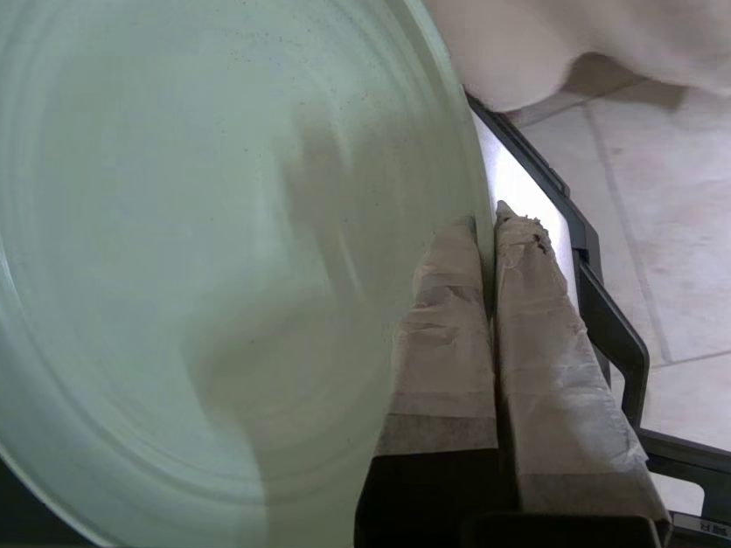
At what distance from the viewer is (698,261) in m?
0.588

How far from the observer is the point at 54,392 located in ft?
0.716

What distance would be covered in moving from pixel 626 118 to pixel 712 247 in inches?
6.88

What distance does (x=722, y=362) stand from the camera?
589 mm

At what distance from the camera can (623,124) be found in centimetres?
60.6

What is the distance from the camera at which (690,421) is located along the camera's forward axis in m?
0.617

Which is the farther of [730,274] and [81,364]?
[730,274]

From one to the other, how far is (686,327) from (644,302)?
0.175ft

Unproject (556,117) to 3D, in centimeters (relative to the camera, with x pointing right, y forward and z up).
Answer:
(22.8, 64.2, 18.7)

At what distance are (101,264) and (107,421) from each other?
0.057m

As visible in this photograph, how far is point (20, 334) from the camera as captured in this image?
0.217 m

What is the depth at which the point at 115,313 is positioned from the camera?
216 mm

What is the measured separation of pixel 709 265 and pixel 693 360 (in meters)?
0.113

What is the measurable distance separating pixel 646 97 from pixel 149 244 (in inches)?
22.67

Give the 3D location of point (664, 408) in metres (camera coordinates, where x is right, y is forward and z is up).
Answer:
(0.355, 0.631, -0.161)

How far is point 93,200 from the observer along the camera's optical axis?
210mm

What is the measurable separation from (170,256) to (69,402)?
2.56 inches

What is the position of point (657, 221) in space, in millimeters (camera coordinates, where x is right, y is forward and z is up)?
(334, 603, 60)

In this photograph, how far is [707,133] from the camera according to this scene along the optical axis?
0.564 m

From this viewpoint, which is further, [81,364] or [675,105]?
[675,105]
